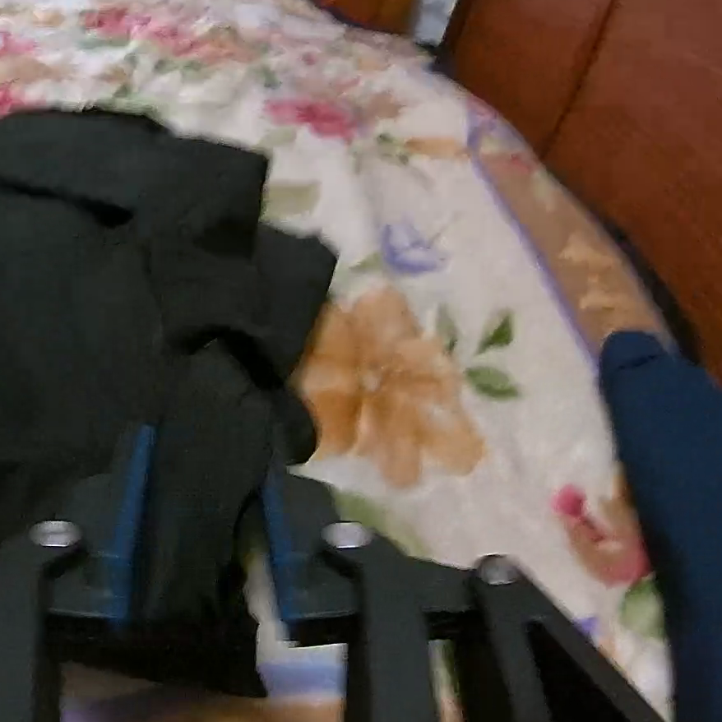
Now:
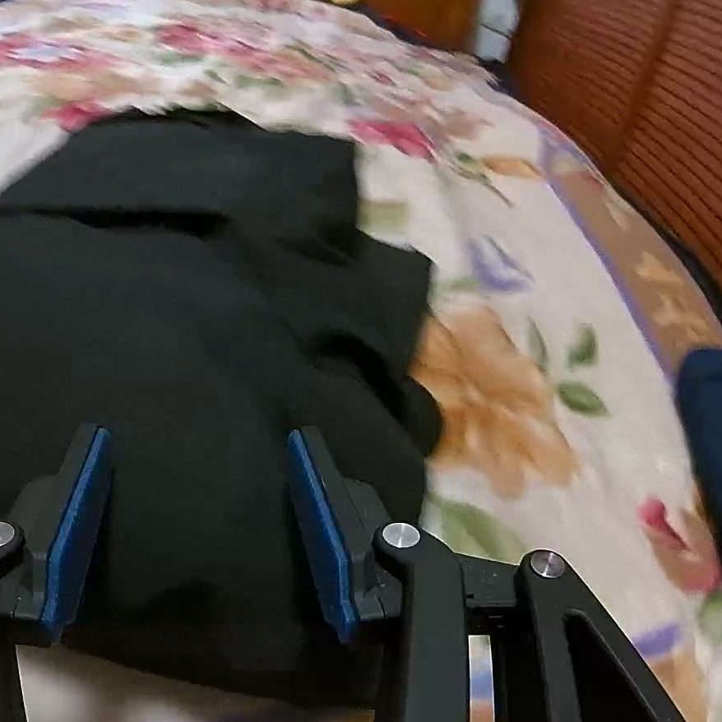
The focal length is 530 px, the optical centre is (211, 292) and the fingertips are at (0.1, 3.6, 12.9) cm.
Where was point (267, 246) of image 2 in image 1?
[160, 240]
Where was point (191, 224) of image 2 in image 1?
[86, 217]
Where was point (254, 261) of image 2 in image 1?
[145, 256]
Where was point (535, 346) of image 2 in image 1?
[443, 329]
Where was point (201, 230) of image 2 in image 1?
[95, 224]
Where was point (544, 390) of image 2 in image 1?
[450, 374]
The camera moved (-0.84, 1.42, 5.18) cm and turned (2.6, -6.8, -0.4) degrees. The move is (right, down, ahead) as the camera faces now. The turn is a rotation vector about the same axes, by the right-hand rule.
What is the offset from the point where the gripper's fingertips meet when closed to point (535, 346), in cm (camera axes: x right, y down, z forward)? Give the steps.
Match in image 1: (443, 329)
Lens distortion: too large to triangulate
Estimated depth ≈ 28.6 cm
Right of the camera ≈ 20.4 cm
Down from the camera ≈ 3.4 cm
From the fingertips = (right, down, depth) − fingertips = (20.4, 3.4, 28.6) − (0.1, 3.6, 12.9) = (20.3, -0.2, 15.7) cm
Between the fingers? no
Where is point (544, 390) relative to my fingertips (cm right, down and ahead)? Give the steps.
Match in image 1: (450, 374)
Lens distortion: too large to triangulate
Estimated depth ≈ 25.8 cm
Right of the camera ≈ 19.3 cm
Down from the camera ≈ 5.7 cm
From the fingertips = (right, down, depth) − fingertips = (19.3, 5.7, 25.8) − (0.1, 3.6, 12.9) = (19.2, 2.1, 12.9) cm
Between the fingers? no
